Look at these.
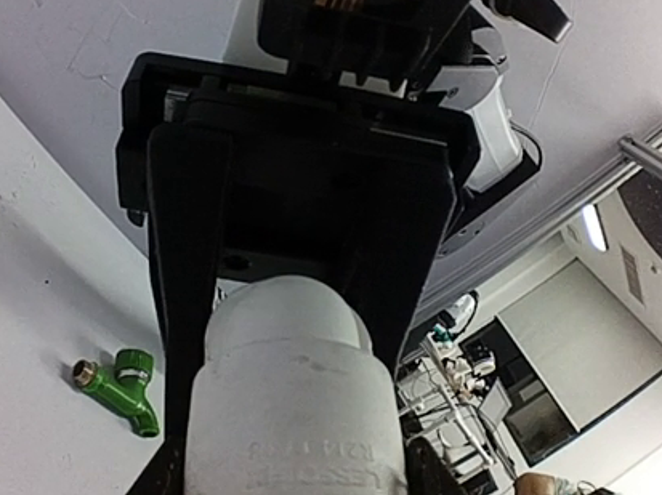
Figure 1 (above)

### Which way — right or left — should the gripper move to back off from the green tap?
right

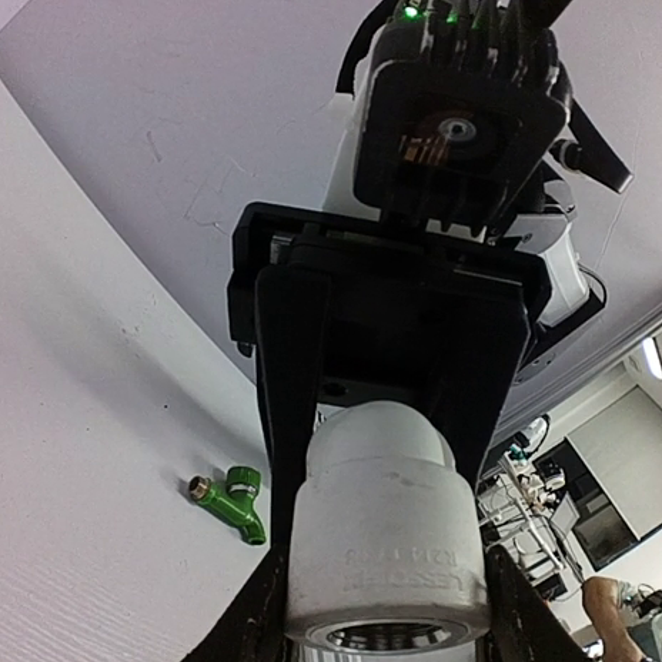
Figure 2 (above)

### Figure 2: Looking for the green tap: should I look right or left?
left

